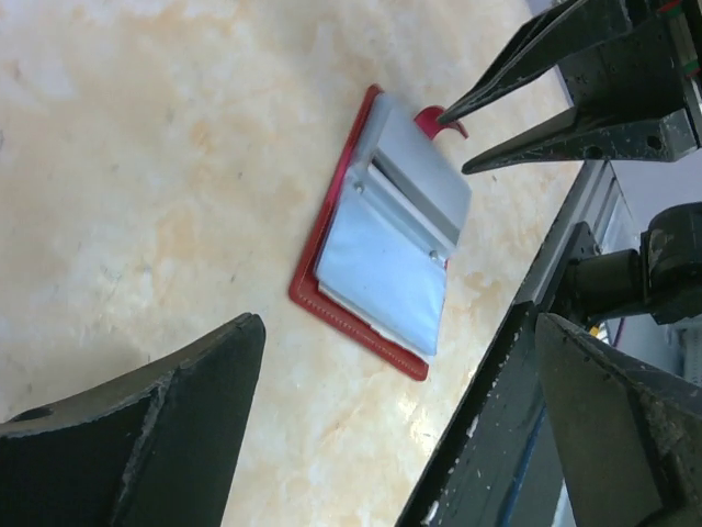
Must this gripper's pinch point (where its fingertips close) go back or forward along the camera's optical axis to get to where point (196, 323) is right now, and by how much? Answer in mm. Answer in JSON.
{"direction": "forward", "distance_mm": 44}

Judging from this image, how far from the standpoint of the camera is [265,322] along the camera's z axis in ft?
0.70

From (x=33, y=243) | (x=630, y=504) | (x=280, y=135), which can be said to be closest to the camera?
(x=630, y=504)

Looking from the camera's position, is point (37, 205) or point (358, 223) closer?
point (37, 205)

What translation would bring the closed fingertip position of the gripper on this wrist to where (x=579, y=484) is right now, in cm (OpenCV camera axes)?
(4.0, 3.3, -4.1)

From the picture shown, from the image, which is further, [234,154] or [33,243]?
[234,154]

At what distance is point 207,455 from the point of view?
0.360 feet

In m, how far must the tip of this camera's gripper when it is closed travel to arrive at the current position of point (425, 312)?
0.13

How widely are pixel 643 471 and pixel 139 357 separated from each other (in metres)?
0.16

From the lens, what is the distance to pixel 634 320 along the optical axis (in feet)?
1.91

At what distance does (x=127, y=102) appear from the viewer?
19.2 centimetres

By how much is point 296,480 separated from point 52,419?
15.3 cm

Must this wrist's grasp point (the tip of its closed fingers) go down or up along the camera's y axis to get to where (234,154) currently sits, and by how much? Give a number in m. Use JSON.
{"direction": "up", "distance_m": 0.069}

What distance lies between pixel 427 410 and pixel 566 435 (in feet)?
0.54

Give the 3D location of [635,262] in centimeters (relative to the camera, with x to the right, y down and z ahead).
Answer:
(25.5, 0.0, 39.9)

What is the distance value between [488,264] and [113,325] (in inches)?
10.54

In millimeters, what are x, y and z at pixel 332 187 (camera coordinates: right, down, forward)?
(-9, -41, 257)

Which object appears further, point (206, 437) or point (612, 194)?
point (612, 194)

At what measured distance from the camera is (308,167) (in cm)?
25.1

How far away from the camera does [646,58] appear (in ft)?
0.63

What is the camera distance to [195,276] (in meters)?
0.20

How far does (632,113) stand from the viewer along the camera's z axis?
0.21 m

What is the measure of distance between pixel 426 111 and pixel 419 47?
0.07 metres

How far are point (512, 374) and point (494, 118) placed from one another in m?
0.23

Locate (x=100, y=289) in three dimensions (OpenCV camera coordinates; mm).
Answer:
(-86, 9, 172)

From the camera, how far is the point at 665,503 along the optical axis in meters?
0.07

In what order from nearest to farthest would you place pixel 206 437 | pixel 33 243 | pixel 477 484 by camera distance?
pixel 206 437, pixel 33 243, pixel 477 484
